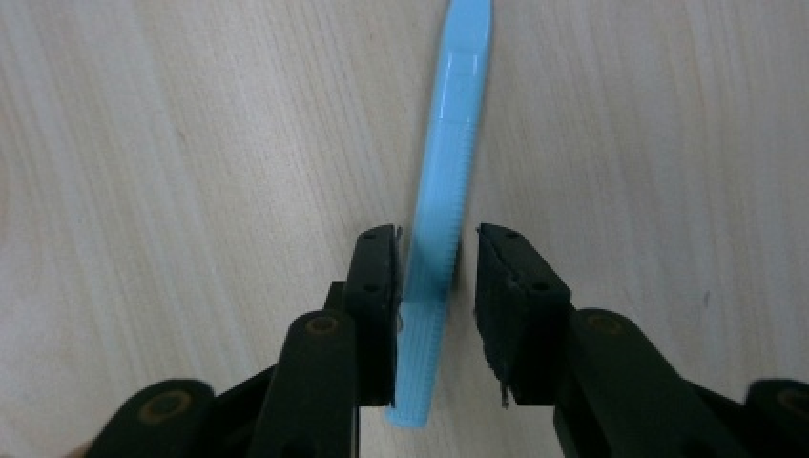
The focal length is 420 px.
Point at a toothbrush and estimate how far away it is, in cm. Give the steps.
Position in the image: (458, 83)
Opposite edges: (417, 209), (462, 216)
Size in the image = sqrt((462 - 417)^2 + (216 - 209)^2) = 46 px
Physical size ≈ 1.1 cm
Distance from the camera = focal length * physical size / size in the image = 420 * 1.1 / 46 = 10.0 cm
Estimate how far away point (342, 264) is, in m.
0.118
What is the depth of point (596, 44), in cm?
11.1
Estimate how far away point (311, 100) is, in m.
0.112
